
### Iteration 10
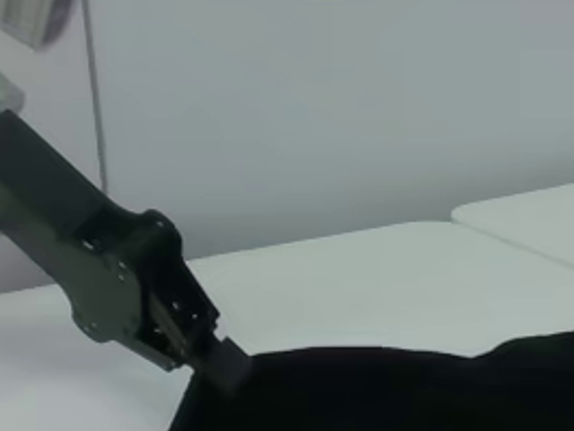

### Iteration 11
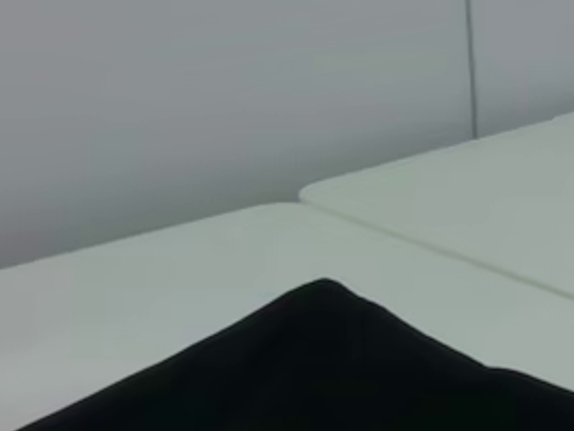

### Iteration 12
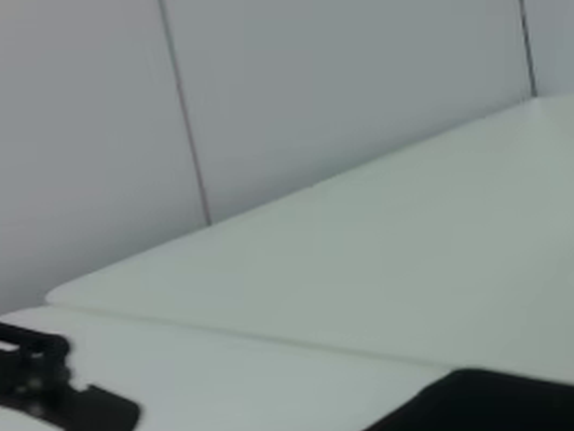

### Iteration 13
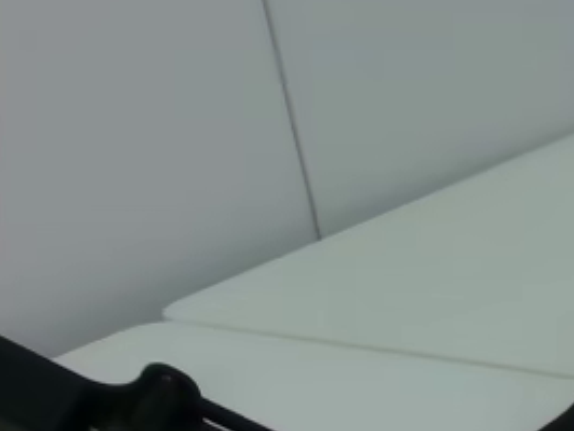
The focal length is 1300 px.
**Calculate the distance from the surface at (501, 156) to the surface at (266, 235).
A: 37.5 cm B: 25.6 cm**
B

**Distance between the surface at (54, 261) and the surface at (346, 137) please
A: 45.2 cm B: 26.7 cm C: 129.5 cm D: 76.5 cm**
B

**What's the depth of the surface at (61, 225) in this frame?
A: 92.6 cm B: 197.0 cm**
A

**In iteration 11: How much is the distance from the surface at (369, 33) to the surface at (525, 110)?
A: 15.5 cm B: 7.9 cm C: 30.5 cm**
A

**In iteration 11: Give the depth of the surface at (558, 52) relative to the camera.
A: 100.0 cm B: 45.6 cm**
A

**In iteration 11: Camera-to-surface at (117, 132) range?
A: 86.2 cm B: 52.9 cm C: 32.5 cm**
A

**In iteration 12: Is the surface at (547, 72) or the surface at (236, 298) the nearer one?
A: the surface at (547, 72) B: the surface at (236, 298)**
B

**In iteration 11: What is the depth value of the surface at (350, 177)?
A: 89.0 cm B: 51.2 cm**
A

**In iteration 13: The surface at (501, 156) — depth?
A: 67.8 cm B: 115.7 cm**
B

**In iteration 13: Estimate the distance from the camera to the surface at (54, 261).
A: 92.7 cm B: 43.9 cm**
A

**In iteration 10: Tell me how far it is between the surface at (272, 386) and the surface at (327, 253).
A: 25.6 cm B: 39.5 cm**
A

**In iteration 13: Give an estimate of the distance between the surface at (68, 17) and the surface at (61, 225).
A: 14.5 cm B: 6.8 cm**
A

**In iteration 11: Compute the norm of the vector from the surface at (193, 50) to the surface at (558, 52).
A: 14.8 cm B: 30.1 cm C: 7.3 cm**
B

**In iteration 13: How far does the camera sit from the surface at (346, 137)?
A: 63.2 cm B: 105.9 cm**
B

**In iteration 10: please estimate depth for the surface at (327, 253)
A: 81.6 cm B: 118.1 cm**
A

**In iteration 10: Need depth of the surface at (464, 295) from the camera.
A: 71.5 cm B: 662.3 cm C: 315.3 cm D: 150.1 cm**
A

